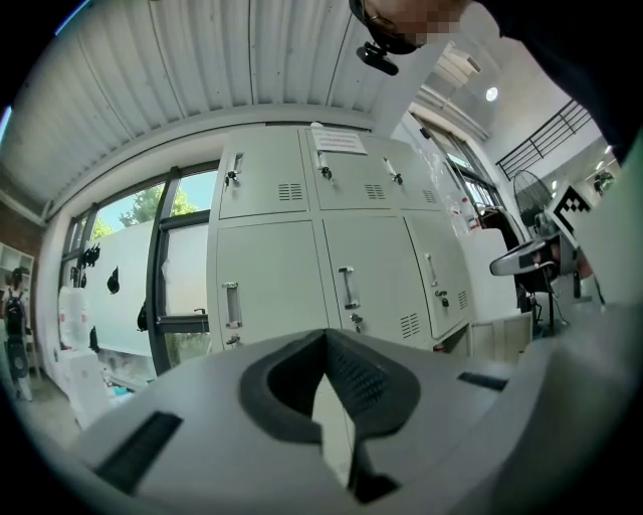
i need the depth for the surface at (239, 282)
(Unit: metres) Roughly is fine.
Depth: 0.34 m.
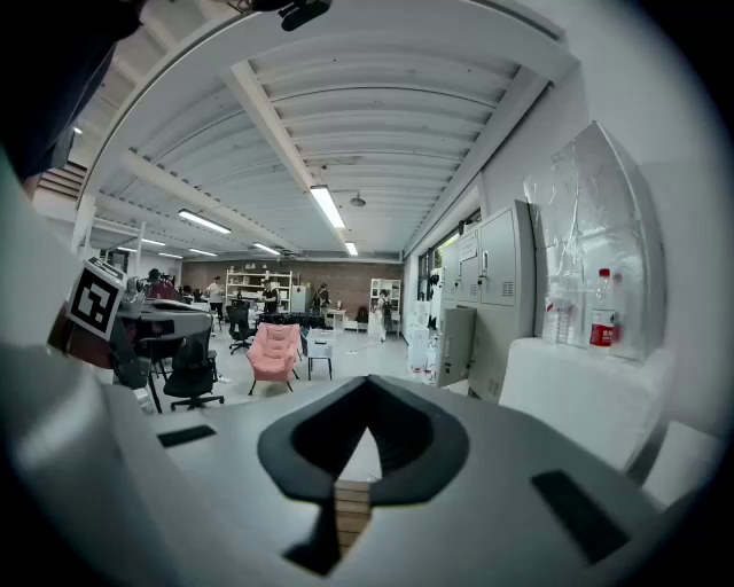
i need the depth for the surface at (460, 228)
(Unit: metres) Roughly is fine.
Depth: 2.37 m.
